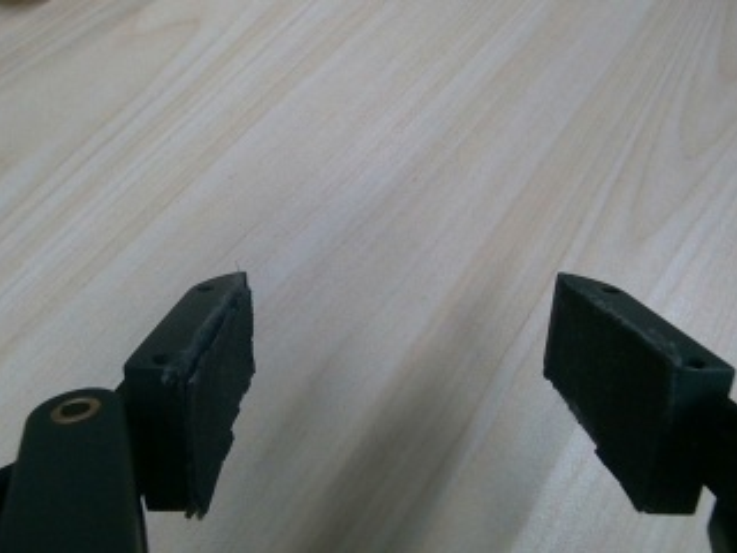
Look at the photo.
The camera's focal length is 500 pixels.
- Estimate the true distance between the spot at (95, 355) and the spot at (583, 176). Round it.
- Straight line: 16 centimetres.
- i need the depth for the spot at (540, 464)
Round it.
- About 13 centimetres.
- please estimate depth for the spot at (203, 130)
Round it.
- It's 16 centimetres away.
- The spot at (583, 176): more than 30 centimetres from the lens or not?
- No.
